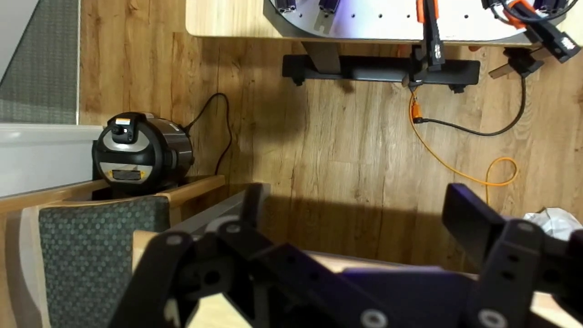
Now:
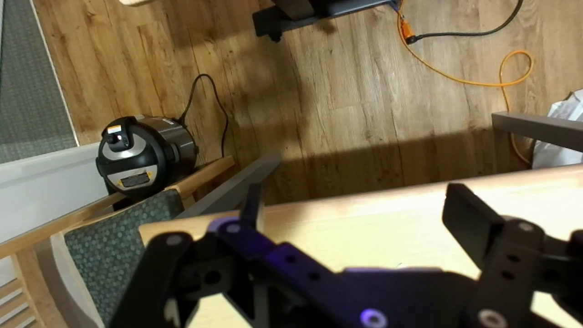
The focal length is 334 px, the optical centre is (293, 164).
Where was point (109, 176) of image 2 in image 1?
[101, 164]
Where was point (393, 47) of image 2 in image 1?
[401, 121]
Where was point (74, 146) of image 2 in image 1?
[73, 122]
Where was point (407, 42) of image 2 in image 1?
[414, 121]
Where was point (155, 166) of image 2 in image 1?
[150, 167]
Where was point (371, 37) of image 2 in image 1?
[384, 107]
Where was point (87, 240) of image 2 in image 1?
[62, 222]
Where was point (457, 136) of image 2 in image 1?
[437, 218]
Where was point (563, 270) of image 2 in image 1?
on the gripper
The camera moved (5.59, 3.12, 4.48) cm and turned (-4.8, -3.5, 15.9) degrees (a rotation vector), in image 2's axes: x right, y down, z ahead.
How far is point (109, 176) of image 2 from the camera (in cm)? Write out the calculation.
Match in image 1: (101, 164)
Lens distortion: small
With the camera's turn undone = (101, 164) rotated by (4.8, 3.5, -15.9) degrees = (131, 185)
Shift in x = 131 - 109 = 22 px
Pixels from centre = 131 - 293 = -162 px
Depth = (focal length * move right - pixels from centre * move ahead) / shift = (334 * 5.59 - (-162) * 4.48) / 22 = (1867.06 - (-725.76)) / 22 = 2592.82 / 22 = 117.9 cm
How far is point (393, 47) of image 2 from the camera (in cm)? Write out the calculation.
Match in image 1: (401, 121)
Lens distortion: small
With the camera's turn undone = (401, 121) rotated by (4.8, 3.5, -15.9) degrees = (405, 59)
Shift in x = 405 - 393 = 12 px
Pixels from centre = 405 - 293 = 112 px
Depth = (focal length * move right - pixels from centre * move ahead) / shift = (334 * 5.59 - 112 * 4.48) / 12 = (1867.06 - 501.76) / 12 = 1365.3 / 12 = 113.8 cm
